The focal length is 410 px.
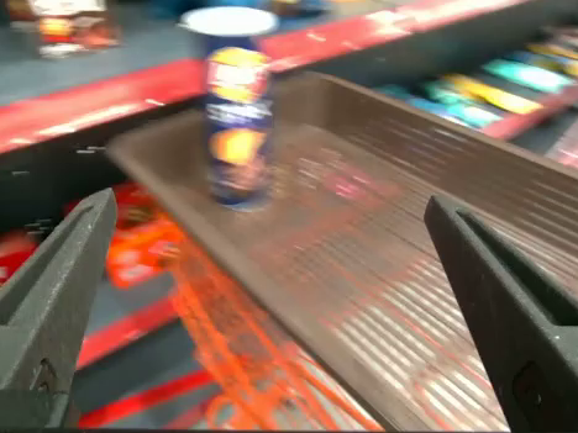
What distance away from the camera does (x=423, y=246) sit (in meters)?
0.438

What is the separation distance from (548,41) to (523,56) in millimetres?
135

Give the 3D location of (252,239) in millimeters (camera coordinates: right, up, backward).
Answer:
(-39, -24, -420)

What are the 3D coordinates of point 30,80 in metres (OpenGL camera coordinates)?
(-0.276, 0.145, -0.408)

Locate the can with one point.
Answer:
[237,112]

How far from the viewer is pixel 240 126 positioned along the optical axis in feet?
1.220

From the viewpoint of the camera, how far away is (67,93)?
1.257 ft

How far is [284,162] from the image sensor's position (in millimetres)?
513

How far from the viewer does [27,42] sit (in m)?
0.462

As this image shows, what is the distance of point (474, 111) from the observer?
104.8cm

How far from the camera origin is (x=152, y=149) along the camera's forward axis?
43.2 centimetres

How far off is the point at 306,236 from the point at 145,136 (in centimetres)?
20.4

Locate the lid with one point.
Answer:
(227, 20)

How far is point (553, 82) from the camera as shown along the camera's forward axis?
1174mm

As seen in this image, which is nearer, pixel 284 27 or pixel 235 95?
pixel 235 95

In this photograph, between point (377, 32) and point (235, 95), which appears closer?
point (235, 95)

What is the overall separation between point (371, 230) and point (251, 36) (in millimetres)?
232

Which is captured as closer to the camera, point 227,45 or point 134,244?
point 227,45

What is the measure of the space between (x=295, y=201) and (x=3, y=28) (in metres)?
0.428

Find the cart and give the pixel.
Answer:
(383,267)
